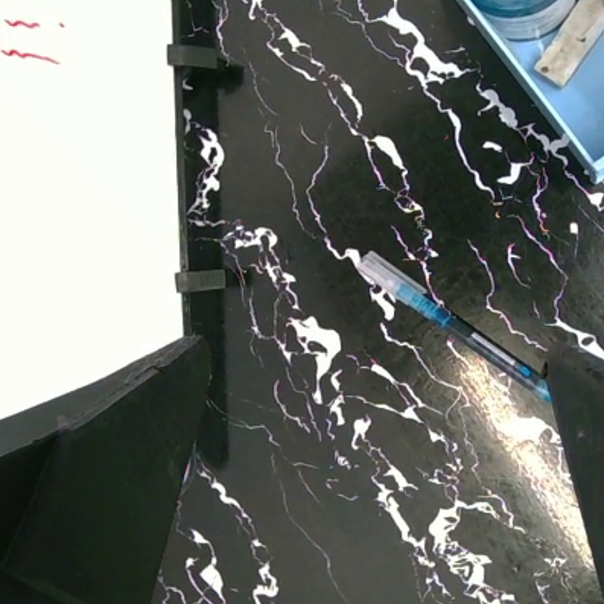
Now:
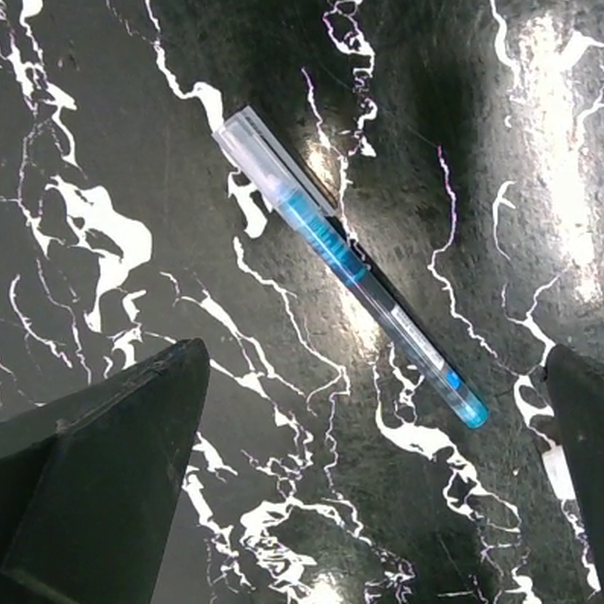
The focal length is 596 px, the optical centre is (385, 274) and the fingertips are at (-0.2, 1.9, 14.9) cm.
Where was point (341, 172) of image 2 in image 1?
[424, 269]
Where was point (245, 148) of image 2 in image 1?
[374, 271]
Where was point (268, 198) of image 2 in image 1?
[391, 294]
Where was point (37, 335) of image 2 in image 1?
[290, 415]
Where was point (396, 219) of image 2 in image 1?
[460, 285]
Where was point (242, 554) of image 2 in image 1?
[437, 563]
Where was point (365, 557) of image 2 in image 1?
[525, 546]
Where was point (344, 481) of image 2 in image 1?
[488, 477]
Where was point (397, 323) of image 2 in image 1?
[477, 341]
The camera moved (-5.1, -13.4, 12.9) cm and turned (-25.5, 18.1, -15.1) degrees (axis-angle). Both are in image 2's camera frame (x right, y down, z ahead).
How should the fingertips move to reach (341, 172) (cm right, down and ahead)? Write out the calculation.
Same point in image 1: (424, 269)
Lens distortion: small
Corrected for the turn = (424, 269) rotated by (25.5, -18.1, 15.1) degrees = (264, -35)
Disparity in y = -35 − 172 = -207 px
Pixels from centre = -35 − 274 = -309 px
Depth = (focal length × move down − pixels from centre × move ahead) / disparity = (596 × (-13.4) − (-309) × 12.9) / (-207) = (-7986.4 − (-3986.1)) / (-207) = -4000.3 / (-207) = 19.3 cm
Right of the camera = (x − centre x) × depth / focal length = (341 − 385) × 19.3 / 596 = -1.4 cm
Down from the camera = (y − centre y) × depth / focal length = (172 − 274) × 19.3 / 596 = -3.3 cm
Offset = (right, down, depth) − fingertips = (-1.4, -3.3, 19.3) − (-0.2, 1.9, 14.9) = (-1.2, -5.2, 4.4) cm
Between the fingers? no
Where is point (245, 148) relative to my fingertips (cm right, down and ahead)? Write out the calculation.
Same point in image 1: (374, 271)
Lens distortion: small
Corrected for the turn = (374, 271) rotated by (25.5, -18.1, 15.1) degrees = (205, -54)
Disparity in y = -54 − 148 = -202 px
Pixels from centre = -54 − 274 = -328 px
Depth = (focal length × move down − pixels from centre × move ahead) / disparity = (596 × (-13.4) − (-328) × 12.9) / (-202) = (-7986.4 − (-4231.2)) / (-202) = -3755.2 / (-202) = 18.6 cm
Right of the camera = (x − centre x) × depth / focal length = (245 − 385) × 18.6 / 596 = -4.4 cm
Down from the camera = (y − centre y) × depth / focal length = (148 − 274) × 18.6 / 596 = -3.9 cm
Offset = (right, down, depth) − fingertips = (-4.4, -3.9, 18.6) − (-0.2, 1.9, 14.9) = (-4.2, -5.8, 3.7) cm
Between the fingers? no
